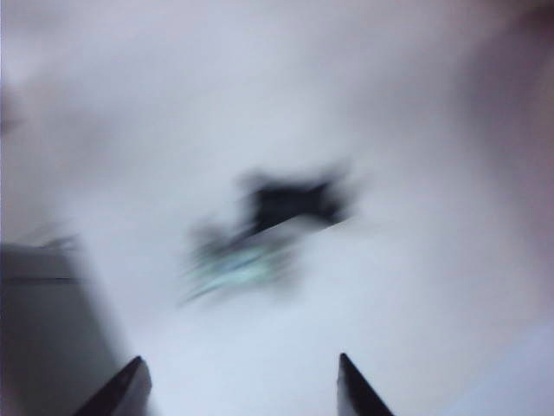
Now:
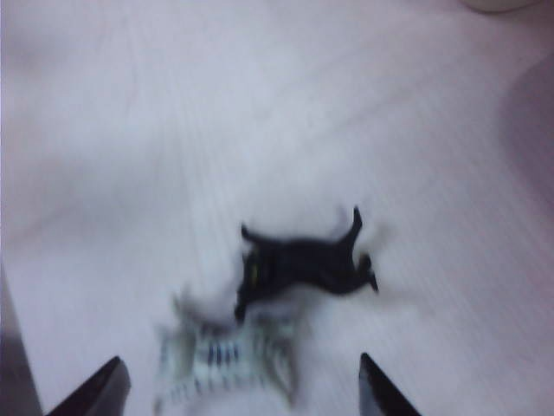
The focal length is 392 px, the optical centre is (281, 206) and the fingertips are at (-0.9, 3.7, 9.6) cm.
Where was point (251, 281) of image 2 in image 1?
[253, 214]
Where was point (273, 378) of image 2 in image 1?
[272, 281]
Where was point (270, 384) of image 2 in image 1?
[271, 285]
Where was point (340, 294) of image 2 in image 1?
[324, 224]
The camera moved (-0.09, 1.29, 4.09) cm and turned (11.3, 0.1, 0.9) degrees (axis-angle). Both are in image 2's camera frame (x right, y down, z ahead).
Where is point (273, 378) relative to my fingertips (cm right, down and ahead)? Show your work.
Match in image 1: (272, 281)
Lens distortion: small, but the point shifts too little to triangulate reliably
Depth ≈ 15.1 cm
Right of the camera = (x - centre x) · depth / focal length = (273 - 281) · 15.1 / 392 = -0.3 cm
Down from the camera = (y - centre y) · depth / focal length = (378 - 206) · 15.1 / 392 = 6.6 cm
Offset = (right, down, depth) - fingertips = (-0.3, 6.6, 15.1) - (-0.9, 3.7, 9.6) = (0.6, 2.9, 5.5) cm
Between the fingers? no
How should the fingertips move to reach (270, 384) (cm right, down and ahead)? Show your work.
Match in image 1: (271, 285)
Lens distortion: small, but the point shifts too little to triangulate reliably
Depth ≈ 15.0 cm
Right of the camera = (x - centre x) · depth / focal length = (270 - 281) · 15.0 / 392 = -0.4 cm
Down from the camera = (y - centre y) · depth / focal length = (384 - 206) · 15.0 / 392 = 6.8 cm
Offset = (right, down, depth) - fingertips = (-0.4, 6.8, 15.0) - (-0.9, 3.7, 9.6) = (0.5, 3.1, 5.4) cm
Between the fingers? no
